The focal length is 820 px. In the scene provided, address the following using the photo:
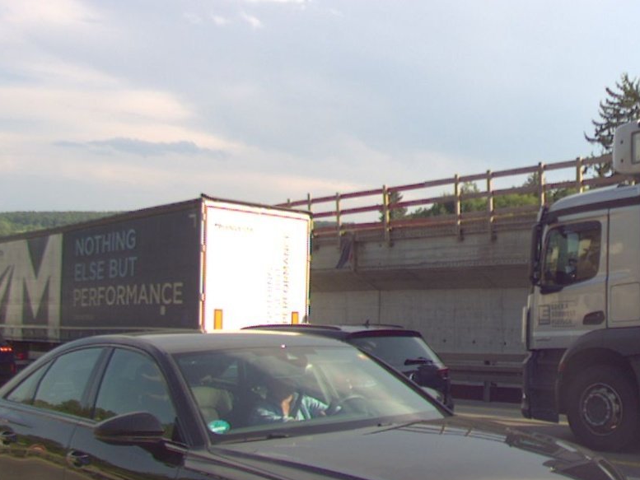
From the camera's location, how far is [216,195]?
16915 millimetres

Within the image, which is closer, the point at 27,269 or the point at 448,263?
the point at 448,263

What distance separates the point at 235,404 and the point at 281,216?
1296cm

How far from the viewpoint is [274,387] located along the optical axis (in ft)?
18.8

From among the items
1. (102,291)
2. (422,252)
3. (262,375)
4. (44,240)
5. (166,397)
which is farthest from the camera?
(44,240)

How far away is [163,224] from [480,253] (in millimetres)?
7526

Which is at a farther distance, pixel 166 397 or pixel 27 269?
pixel 27 269

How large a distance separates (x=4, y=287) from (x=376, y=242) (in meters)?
10.7

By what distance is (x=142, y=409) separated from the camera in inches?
235

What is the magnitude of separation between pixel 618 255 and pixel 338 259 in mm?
16434

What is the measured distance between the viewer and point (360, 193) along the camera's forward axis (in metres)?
23.9

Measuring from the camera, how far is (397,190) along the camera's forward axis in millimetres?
22909

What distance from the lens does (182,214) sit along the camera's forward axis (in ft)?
57.8

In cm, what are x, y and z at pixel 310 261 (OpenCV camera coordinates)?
(-17, 45, 1788)

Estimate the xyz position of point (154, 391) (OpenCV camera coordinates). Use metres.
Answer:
(-1.18, 1.08, 6.28)

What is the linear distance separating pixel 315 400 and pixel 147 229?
13995 mm

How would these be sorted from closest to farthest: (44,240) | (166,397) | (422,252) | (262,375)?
(262,375), (166,397), (422,252), (44,240)

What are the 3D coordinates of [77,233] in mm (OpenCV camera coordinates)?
(-5796, -99, 21813)

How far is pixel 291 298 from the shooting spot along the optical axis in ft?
58.5

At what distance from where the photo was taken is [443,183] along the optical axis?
70.4ft

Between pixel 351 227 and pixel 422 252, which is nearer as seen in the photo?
pixel 422 252

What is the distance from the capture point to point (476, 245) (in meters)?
20.6

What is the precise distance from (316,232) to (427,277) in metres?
5.17
